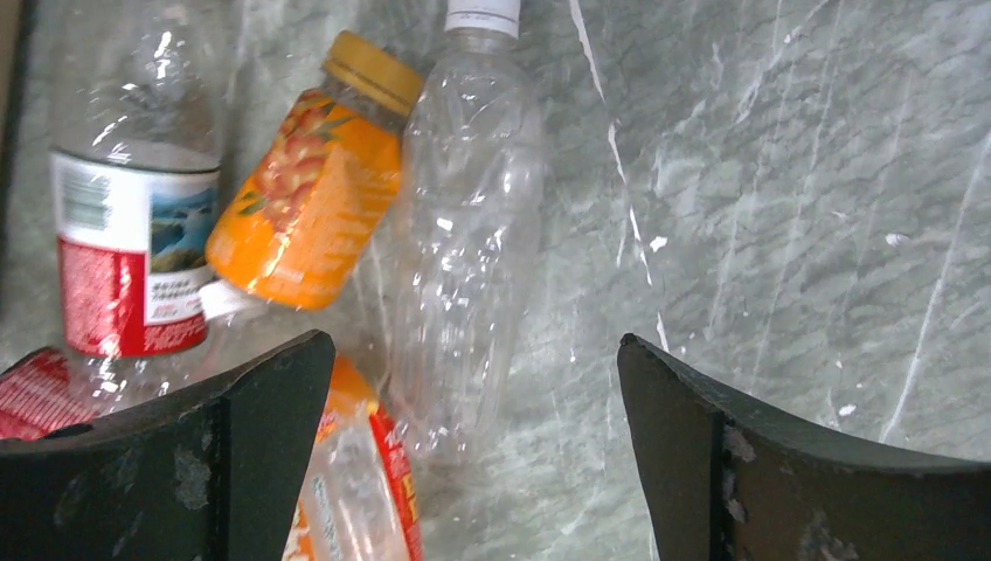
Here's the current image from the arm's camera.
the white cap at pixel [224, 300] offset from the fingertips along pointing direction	6 centimetres
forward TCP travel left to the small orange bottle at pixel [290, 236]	6 centimetres
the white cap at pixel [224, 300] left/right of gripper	left
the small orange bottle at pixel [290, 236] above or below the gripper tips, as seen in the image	above
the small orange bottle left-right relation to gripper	left
